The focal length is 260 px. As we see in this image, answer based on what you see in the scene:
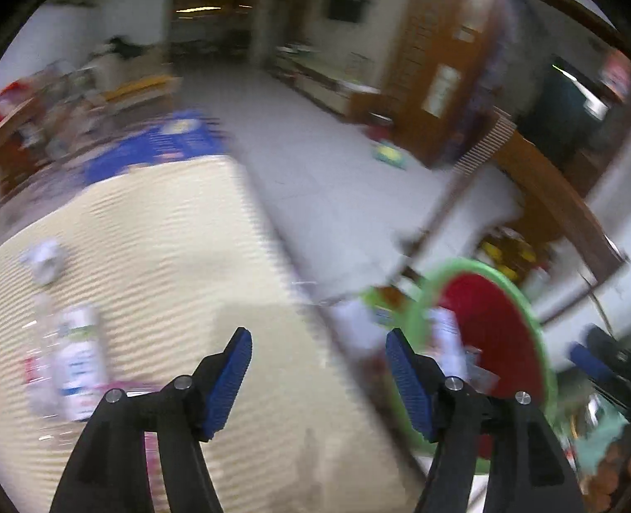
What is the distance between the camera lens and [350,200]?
1566 mm

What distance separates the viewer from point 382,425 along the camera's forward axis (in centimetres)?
19.2

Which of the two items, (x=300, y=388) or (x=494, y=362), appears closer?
(x=300, y=388)

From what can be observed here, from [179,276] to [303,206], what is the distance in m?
1.241

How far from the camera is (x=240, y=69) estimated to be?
123.43 inches

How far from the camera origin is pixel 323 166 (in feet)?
5.681

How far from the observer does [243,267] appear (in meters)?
0.273

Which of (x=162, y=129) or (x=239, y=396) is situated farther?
(x=162, y=129)

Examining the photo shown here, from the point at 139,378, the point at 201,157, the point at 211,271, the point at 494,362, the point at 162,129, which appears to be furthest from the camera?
the point at 162,129

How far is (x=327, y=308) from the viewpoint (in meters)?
0.268

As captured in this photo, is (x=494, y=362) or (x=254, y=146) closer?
(x=494, y=362)

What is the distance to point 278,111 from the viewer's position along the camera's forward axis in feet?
7.300

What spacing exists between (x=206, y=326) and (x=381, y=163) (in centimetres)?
197.4

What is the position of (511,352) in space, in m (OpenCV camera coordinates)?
(0.285, 0.134, 0.271)

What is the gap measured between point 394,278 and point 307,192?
98.5cm

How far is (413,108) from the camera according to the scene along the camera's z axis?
1.873m

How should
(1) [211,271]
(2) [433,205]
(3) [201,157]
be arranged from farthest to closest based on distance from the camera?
(2) [433,205]
(3) [201,157]
(1) [211,271]

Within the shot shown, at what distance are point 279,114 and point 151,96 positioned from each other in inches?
48.33

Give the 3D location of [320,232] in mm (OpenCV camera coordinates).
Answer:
(25, -125, 1354)

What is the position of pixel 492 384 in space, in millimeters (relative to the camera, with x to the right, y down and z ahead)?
(275, 194, 288)

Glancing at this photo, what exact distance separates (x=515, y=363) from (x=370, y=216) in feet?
4.297

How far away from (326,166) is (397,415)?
5.698 ft

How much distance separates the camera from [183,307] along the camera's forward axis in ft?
0.762
